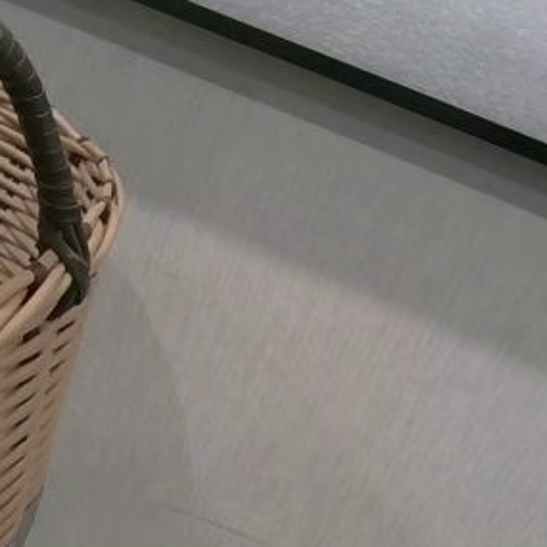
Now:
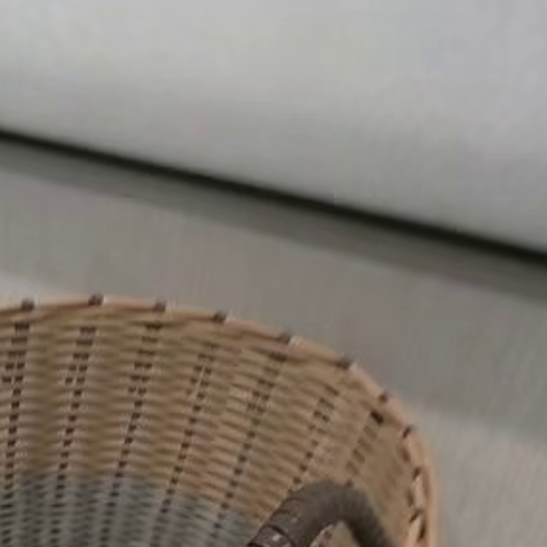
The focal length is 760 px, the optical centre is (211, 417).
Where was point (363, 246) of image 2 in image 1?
[82, 15]
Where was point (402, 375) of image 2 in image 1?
[114, 163]
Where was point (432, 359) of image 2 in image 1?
[145, 148]
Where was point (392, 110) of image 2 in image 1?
out of view
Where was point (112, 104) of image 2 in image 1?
out of view
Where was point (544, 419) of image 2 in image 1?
[244, 217]
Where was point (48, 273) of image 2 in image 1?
out of view
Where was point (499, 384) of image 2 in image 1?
[206, 179]
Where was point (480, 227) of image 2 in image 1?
out of view
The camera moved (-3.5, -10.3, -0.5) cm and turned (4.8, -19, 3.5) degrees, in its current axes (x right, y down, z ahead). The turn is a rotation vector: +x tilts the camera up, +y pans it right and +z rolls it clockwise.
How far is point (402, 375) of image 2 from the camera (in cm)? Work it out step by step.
Match in image 1: (114, 163)
Lens distortion: small
With the camera's turn undone = (114, 163) rotated by (-4.8, 19, -3.5) degrees = (355, 229)
Parallax in y = 229 - 375 = -146 px
Pixels from centre = 229 - 417 = -188 px
Depth = (focal length * move down - pixels from centre * move ahead) / parallax = (760 * (-10.3) - (-188) * (-0.5)) / (-146) = (-7828 - 94) / (-146) = -7922 / (-146) = 54.3 cm
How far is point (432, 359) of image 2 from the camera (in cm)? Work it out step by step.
Match in image 1: (145, 148)
Lens distortion: small
With the camera's turn undone = (145, 148) rotated by (-4.8, 19, -3.5) degrees = (385, 210)
Parallax in y = 210 - 359 = -149 px
Pixels from centre = 210 - 417 = -207 px
Depth = (focal length * move down - pixels from centre * move ahead) / parallax = (760 * (-10.3) - (-207) * (-0.5)) / (-149) = (-7828 - 103.5) / (-149) = -7931.5 / (-149) = 53.2 cm
